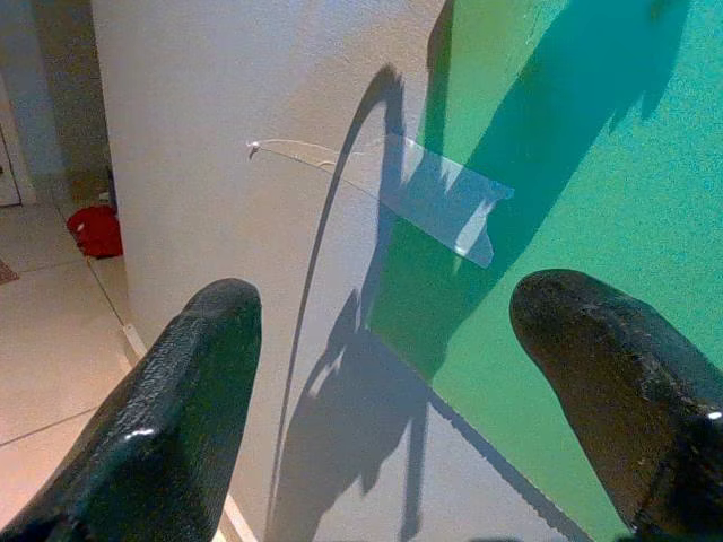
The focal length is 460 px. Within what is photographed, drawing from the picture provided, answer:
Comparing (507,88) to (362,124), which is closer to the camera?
(507,88)

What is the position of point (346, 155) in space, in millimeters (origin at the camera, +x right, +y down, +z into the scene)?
(-10, -70, 290)

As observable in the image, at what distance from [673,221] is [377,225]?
15.9cm

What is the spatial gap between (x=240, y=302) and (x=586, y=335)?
0.202 ft

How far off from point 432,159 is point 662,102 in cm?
10.5

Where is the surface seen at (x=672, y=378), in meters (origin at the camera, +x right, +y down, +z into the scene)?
(0.042, 0.015, 0.062)

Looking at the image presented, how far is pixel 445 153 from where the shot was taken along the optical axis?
8.84 inches

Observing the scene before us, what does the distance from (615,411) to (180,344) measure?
0.069 metres

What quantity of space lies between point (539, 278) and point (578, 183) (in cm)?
9.5

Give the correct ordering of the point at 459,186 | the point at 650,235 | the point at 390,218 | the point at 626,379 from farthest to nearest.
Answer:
the point at 390,218, the point at 459,186, the point at 650,235, the point at 626,379

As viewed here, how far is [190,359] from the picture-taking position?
6.8 centimetres

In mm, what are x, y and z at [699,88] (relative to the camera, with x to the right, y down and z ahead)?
(103, -54, 139)

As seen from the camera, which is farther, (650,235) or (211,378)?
(650,235)

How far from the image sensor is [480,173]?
0.686 feet

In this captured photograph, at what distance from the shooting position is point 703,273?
14.8 cm

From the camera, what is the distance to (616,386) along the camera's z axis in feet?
0.231

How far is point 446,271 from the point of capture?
0.783 feet

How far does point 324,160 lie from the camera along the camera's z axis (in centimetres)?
31.0

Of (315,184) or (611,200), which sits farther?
(315,184)

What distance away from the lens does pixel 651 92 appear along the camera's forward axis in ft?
0.490

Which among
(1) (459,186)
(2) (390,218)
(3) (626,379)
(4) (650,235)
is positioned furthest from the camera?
(2) (390,218)

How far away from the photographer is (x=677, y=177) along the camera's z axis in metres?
0.148

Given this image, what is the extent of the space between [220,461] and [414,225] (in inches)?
7.52
